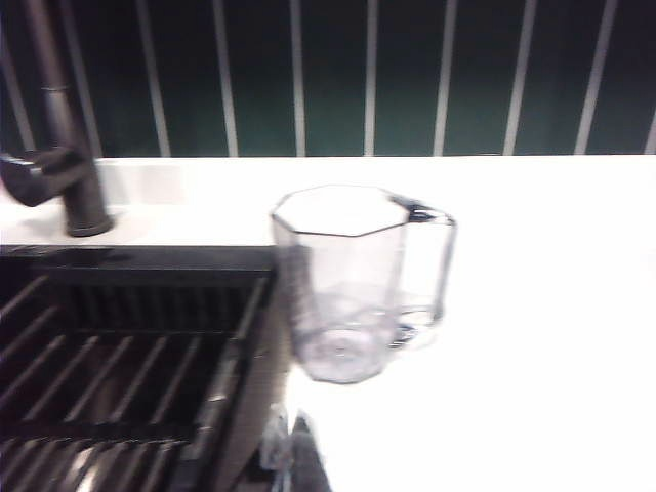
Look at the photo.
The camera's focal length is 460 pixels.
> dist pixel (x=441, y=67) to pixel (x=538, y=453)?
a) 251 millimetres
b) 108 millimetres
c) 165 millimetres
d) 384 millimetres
d
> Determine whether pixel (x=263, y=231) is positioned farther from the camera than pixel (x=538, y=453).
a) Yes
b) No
a
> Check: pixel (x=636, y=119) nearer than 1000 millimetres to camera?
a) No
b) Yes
b
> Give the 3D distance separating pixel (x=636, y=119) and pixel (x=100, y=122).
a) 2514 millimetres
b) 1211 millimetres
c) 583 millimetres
c
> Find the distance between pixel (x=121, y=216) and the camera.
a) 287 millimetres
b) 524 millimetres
b
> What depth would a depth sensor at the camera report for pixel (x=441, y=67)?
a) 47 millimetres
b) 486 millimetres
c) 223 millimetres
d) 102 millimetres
b
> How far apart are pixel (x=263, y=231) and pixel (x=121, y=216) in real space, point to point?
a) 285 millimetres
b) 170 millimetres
b
